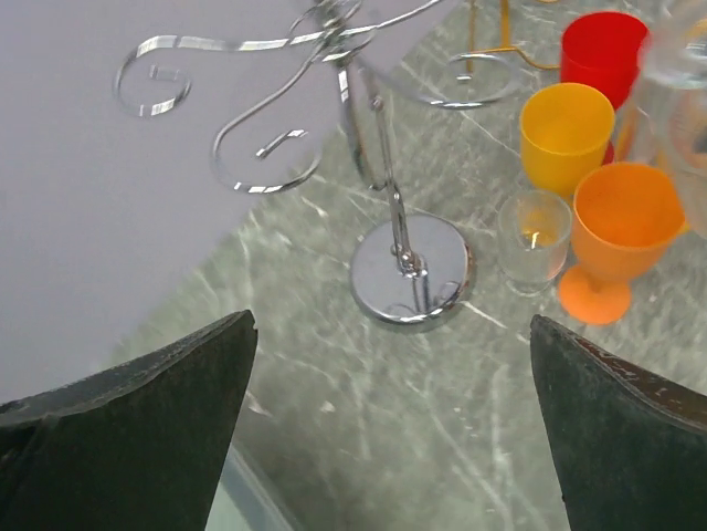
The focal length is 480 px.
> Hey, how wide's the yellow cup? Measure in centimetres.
8.1
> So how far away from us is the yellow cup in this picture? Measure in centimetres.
46.4
